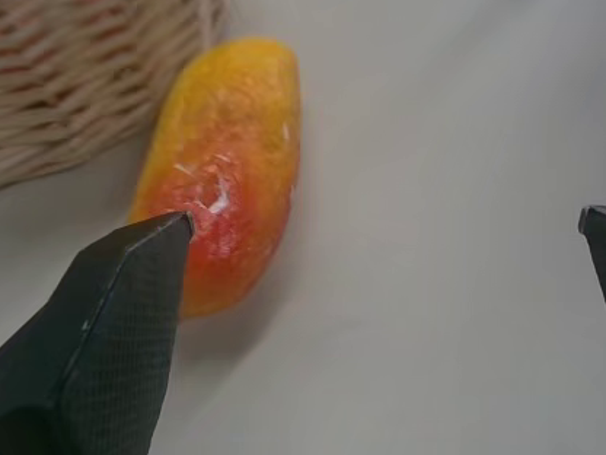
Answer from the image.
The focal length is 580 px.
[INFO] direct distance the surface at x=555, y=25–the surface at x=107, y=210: 21.4cm
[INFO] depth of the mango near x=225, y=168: 17.9cm
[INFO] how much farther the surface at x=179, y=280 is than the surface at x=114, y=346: 2.8cm
